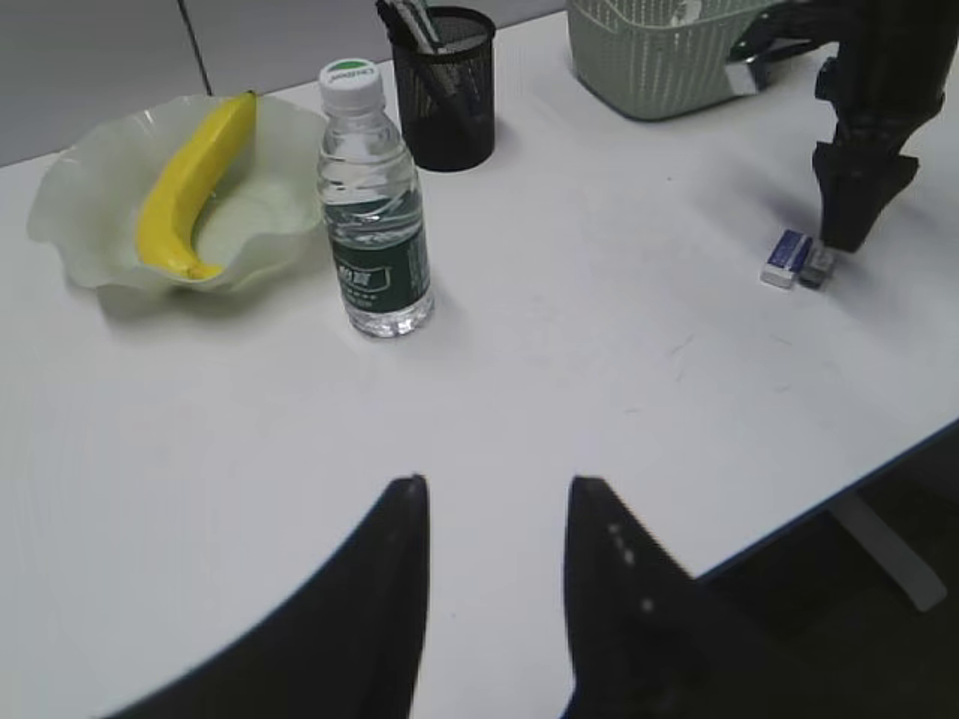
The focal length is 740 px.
In image coordinates, is the blue-and-white eraser at (781, 270) located right or left of the bottle at (367, 171)?
Right
In terms of the image's left and right, which way does the banana at (198, 165) go to reach the blue-and-white eraser at (781, 270)?
Right
From this view, does the bottle at (367, 171) appear narrower than 5 inches? Write 1 for yes and 0 for no.
1
